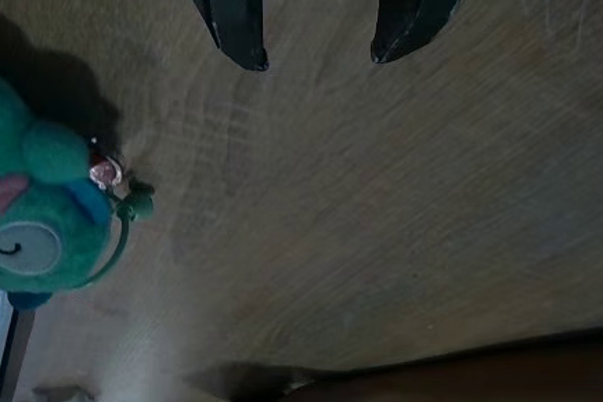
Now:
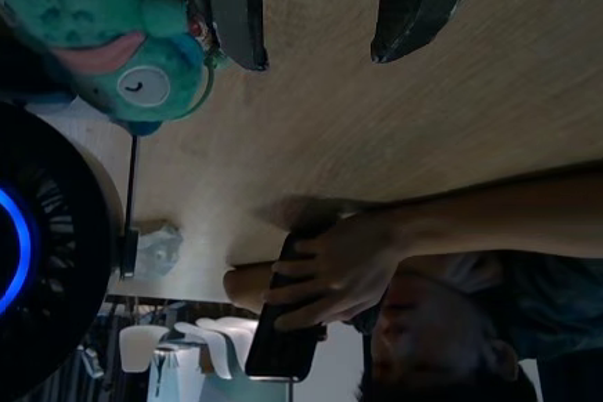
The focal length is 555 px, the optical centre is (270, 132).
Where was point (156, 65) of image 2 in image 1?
[43, 221]
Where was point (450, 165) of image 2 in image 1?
[419, 333]
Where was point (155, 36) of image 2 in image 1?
[43, 182]
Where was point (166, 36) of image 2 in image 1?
[59, 182]
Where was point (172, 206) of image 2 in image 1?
[86, 371]
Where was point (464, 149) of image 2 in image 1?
[435, 316]
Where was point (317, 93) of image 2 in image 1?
[263, 250]
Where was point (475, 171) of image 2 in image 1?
[447, 340]
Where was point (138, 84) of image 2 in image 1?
[16, 246]
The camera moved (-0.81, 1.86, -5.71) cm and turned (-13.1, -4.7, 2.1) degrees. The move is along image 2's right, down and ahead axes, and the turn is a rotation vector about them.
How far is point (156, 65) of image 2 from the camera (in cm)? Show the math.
In image 1: (43, 221)
Lens distortion: small
With the camera's turn undone = (43, 221) rotated by (13.1, 4.7, -2.1) degrees = (98, 100)
Parallax in x = 98 - 156 = -58 px
Pixels from centre = 98 - 270 = -172 px
Depth = (focal length * move right - pixels from centre * move ahead) / parallax = (555 * (-0.81) - (-172) * (-5.71)) / (-58) = (-449.55 - 982.12) / (-58) = -1431.67 / (-58) = 24.7 cm
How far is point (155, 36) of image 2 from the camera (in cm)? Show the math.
In image 1: (43, 182)
Lens distortion: small
With the camera's turn undone = (43, 182) rotated by (13.1, 4.7, -2.1) degrees = (94, 62)
Parallax in x = 94 - 155 = -61 px
Pixels from centre = 94 - 270 = -176 px
Depth = (focal length * move right - pixels from centre * move ahead) / parallax = (555 * (-0.81) - (-176) * (-5.71)) / (-61) = (-449.55 - 1004.96) / (-61) = -1454.51 / (-61) = 23.8 cm
